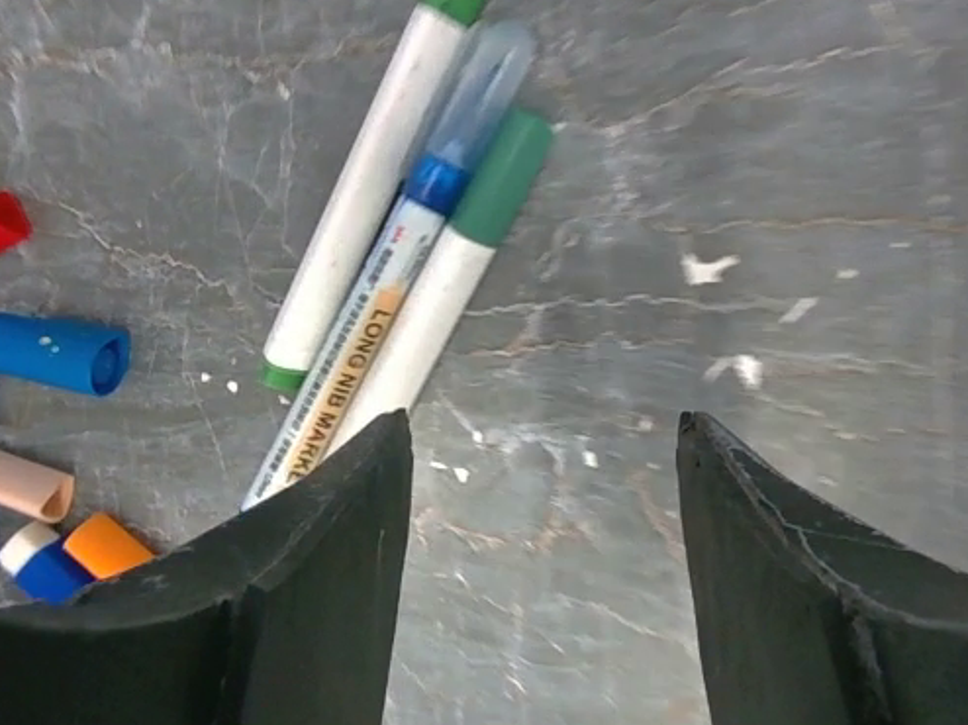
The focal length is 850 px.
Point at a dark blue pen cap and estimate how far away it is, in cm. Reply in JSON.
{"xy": [59, 351], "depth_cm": 19.8}
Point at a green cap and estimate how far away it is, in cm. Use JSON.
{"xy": [508, 169], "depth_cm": 18.5}
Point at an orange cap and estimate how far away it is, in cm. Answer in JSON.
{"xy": [98, 545], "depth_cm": 21.1}
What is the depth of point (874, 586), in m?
0.07
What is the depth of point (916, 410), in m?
0.19
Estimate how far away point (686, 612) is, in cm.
20.4
